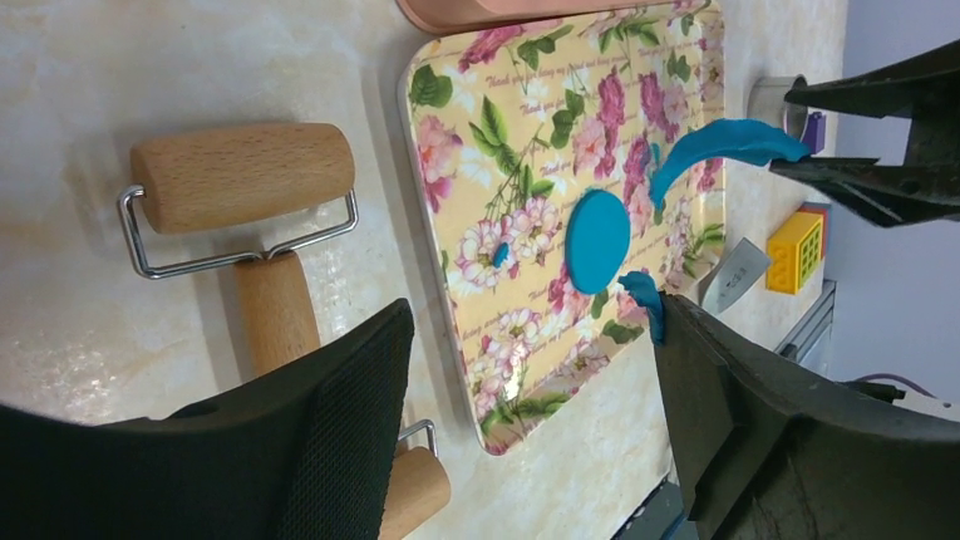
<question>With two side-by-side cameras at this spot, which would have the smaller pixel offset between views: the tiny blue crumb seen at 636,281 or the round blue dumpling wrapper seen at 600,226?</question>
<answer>the round blue dumpling wrapper</answer>
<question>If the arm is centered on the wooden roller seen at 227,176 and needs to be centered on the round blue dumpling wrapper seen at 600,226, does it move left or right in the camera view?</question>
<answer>right</answer>
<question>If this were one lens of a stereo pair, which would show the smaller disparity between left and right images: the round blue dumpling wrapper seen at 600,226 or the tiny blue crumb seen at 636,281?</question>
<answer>the round blue dumpling wrapper</answer>
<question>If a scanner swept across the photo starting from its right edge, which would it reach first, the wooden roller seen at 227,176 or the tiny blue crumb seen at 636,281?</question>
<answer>the tiny blue crumb</answer>
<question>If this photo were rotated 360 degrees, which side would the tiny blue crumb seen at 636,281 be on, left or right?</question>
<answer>right</answer>
